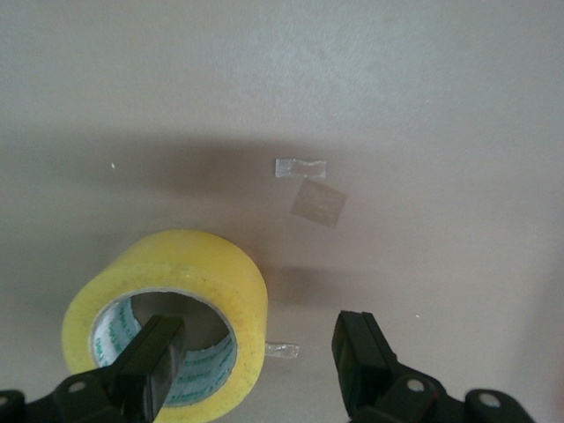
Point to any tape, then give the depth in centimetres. (192, 258), 16.8cm
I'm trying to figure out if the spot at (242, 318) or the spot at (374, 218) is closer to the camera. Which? The spot at (242, 318).
